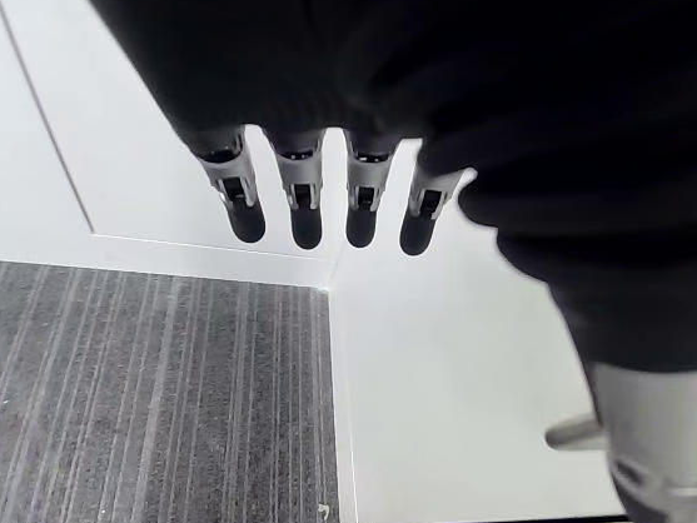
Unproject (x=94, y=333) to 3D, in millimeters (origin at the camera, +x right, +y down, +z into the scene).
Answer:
(-406, 116, 624)

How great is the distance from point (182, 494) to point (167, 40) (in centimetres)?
61.9

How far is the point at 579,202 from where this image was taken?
0.198 ft

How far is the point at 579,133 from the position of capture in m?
0.059

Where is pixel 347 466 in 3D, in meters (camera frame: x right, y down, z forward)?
(-0.002, 0.299, 0.541)

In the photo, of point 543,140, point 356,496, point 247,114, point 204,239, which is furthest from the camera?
point 204,239

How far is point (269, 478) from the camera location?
1.829 feet

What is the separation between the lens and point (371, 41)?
0.193 ft

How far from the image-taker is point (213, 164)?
0.121m

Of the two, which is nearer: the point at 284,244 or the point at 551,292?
the point at 551,292

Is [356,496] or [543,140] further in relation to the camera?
[356,496]

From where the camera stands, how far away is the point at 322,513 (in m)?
0.545

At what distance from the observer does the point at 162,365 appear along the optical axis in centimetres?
61.8

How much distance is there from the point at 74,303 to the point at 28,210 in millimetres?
165

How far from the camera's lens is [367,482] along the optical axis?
1.514 ft

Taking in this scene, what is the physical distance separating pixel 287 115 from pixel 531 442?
22.7cm

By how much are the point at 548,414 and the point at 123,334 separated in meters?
0.643

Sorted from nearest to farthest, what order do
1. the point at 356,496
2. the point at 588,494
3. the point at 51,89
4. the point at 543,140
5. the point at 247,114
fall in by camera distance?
the point at 543,140, the point at 247,114, the point at 588,494, the point at 51,89, the point at 356,496

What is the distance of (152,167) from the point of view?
0.486 metres

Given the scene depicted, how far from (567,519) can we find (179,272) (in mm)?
673

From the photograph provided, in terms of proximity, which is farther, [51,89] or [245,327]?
[245,327]

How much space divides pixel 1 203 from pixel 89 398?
295 millimetres

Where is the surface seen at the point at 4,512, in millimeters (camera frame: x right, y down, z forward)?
(-434, 316, 474)
